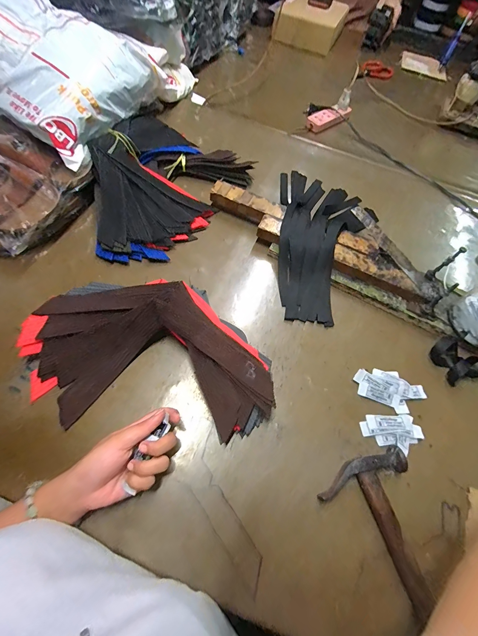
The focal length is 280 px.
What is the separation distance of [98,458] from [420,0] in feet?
9.194

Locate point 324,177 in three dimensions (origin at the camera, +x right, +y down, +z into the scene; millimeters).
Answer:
(195, -324, 653)

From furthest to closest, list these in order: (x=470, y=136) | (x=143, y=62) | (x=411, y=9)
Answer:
(x=411, y=9)
(x=470, y=136)
(x=143, y=62)

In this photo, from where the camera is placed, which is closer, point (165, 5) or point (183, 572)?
point (183, 572)

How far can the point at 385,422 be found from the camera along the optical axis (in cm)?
40.7

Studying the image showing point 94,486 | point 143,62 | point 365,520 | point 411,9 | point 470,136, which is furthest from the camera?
point 411,9

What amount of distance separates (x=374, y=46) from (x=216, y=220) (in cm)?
111.5

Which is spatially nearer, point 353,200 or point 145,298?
point 145,298

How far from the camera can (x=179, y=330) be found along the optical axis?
402 millimetres

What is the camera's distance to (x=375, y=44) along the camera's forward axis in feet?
3.467

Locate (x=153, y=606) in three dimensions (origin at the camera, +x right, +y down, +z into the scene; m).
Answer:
(-0.067, 0.228, 0.225)

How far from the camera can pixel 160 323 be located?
1.321ft

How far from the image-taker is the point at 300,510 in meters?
0.351

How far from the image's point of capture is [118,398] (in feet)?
1.297

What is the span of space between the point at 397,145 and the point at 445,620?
116.1 cm

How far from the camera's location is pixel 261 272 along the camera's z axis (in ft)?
1.677

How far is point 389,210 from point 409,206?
64mm

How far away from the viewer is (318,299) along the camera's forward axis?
487 millimetres

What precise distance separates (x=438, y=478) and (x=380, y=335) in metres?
0.212

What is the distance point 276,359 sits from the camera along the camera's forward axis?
0.438 metres

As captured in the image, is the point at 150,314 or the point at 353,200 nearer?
the point at 150,314

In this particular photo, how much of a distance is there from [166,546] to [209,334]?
0.249 m

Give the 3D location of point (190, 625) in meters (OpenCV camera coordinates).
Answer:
(-0.037, 0.233, 0.216)
